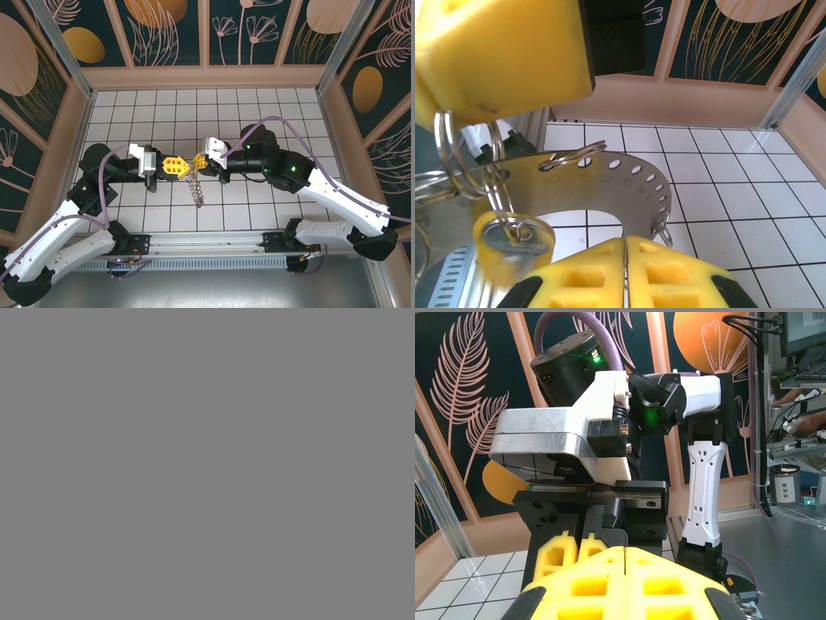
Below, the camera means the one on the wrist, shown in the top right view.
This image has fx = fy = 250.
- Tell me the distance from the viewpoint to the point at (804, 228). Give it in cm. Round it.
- 54 centimetres, roughly.
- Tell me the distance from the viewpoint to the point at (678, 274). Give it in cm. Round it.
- 7 centimetres, roughly.
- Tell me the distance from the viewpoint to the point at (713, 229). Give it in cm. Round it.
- 51 centimetres, roughly.
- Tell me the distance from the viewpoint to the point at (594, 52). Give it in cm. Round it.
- 12 centimetres, roughly.
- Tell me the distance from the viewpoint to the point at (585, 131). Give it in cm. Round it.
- 67 centimetres, roughly.
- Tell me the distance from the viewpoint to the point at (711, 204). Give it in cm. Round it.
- 56 centimetres, roughly.
